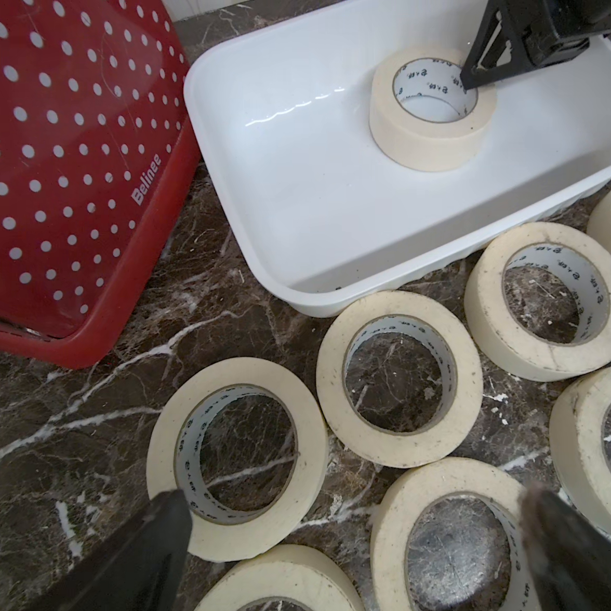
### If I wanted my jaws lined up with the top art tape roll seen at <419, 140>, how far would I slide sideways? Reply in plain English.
Something like 57 millimetres to the right.

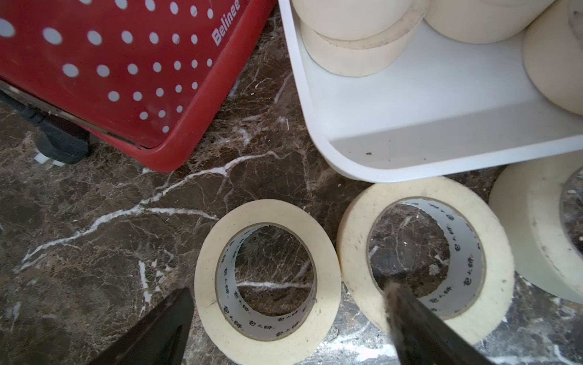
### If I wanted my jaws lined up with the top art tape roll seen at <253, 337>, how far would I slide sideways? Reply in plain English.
Something like 26 millimetres to the left.

